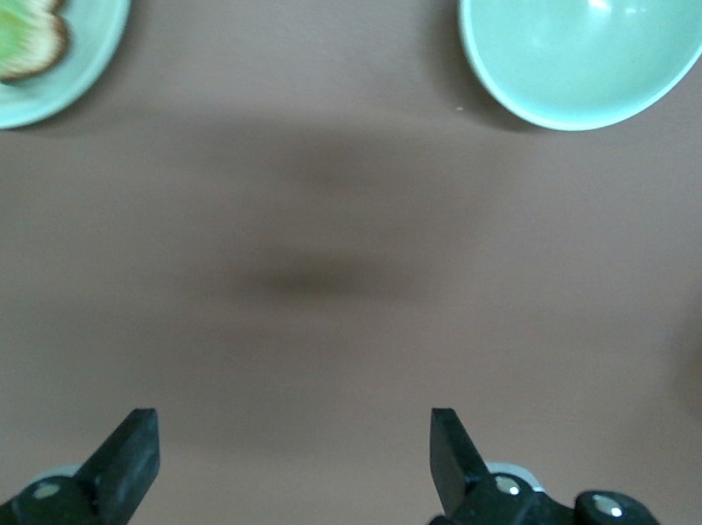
- Euclidean distance to the pale green bowl near (x=578, y=39) from fingertips: 268 millimetres
- the green plate near (x=97, y=7) lateral position vs fingertips: 122 millimetres left
- Up/down (gripper camera) from the tool axis to the green plate near (x=97, y=7): up
- the green plate near (x=97, y=7) forward offset from the fingertips along the gripper's pointing direction: 120 millimetres
